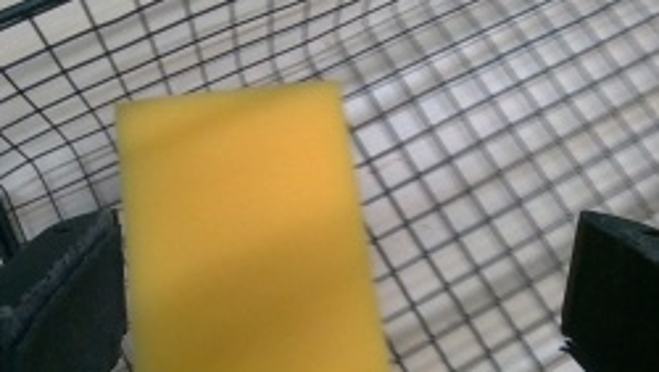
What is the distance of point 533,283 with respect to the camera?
20.1cm

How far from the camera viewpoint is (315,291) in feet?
0.516

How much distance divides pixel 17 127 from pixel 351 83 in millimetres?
122

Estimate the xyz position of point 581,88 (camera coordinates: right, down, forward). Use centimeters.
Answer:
(9.6, -3.7, 22.6)

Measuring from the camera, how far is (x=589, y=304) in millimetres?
91

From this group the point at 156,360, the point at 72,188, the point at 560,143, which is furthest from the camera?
the point at 560,143

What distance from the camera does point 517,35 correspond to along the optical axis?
231mm

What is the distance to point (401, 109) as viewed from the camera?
21.6cm

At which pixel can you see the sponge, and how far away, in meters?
(257, 283), 0.156 meters

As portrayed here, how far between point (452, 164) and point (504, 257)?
3.8 centimetres

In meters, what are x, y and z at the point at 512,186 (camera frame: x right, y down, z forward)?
(0.066, 0.000, 0.211)

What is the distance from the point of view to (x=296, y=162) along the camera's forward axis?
168mm

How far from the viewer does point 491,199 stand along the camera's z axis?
209 mm

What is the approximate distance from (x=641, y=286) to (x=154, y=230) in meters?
0.120

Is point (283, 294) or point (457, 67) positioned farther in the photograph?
point (457, 67)

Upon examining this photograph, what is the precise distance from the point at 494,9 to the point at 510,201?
0.080 metres

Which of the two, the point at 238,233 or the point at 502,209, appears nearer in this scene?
the point at 238,233

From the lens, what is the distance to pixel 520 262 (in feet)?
0.665

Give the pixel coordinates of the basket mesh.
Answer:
[591, 56]
